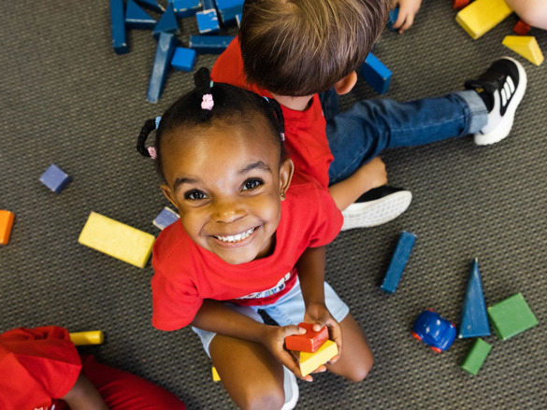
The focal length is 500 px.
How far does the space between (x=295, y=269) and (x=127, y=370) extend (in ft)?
1.46

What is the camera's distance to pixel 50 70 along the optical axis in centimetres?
123

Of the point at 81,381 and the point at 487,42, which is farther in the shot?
the point at 487,42

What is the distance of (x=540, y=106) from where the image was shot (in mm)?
1135

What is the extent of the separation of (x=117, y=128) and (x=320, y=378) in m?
0.73

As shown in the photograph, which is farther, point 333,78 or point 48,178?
point 48,178

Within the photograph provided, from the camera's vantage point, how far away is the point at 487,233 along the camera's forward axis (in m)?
1.09

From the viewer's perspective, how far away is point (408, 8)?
1.15m

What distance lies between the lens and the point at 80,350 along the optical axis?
1097mm

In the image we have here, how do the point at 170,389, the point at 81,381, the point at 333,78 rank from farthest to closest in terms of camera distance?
the point at 170,389
the point at 81,381
the point at 333,78

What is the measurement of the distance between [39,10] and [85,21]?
118mm

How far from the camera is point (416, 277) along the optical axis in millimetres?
1089

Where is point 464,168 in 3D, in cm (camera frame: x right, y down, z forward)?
(43, -8, 113)

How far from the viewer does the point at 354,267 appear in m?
1.10

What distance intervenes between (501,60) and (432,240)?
0.44 m

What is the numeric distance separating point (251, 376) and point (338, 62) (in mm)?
550

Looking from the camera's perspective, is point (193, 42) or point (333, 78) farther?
point (193, 42)

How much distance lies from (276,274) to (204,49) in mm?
621

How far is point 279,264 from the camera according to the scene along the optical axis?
81 centimetres

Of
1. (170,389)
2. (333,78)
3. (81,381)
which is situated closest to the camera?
(333,78)

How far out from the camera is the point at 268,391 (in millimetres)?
890

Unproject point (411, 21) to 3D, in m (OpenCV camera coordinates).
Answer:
(0.32, -0.43, 1.16)

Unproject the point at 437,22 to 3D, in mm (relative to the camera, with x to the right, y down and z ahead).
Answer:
(393, -437, 1195)
